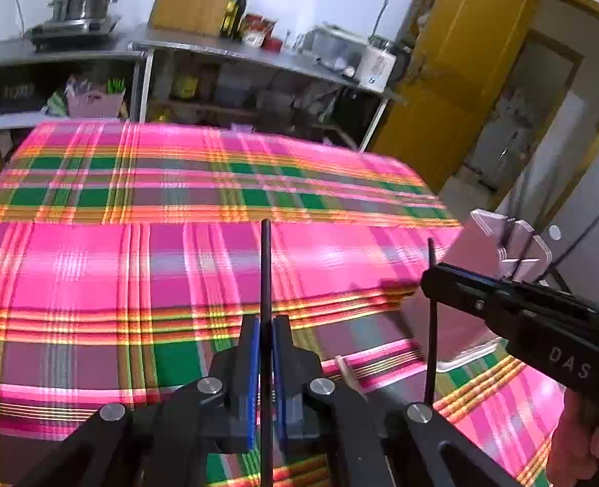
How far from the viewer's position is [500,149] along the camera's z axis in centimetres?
325.6

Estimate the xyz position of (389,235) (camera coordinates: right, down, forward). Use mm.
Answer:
(129, -12, 438)

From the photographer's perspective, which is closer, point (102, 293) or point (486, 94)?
point (102, 293)

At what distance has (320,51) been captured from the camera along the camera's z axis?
1319mm

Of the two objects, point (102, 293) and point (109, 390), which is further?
point (102, 293)

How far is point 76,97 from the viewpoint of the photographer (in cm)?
80.1

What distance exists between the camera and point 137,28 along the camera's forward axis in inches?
37.71

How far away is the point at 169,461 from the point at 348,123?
1.721 meters

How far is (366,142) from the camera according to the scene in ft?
4.731

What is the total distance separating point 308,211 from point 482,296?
289 millimetres

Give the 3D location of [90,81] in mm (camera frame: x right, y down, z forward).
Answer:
(-729, -583, 822)

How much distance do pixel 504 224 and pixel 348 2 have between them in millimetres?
1567

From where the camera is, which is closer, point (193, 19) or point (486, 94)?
point (193, 19)

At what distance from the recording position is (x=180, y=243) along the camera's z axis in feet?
0.965

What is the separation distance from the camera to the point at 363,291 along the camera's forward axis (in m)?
0.335

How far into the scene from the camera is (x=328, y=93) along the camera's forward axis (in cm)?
150.7

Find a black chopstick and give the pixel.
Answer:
(265, 264)

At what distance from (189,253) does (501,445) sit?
40.6 centimetres
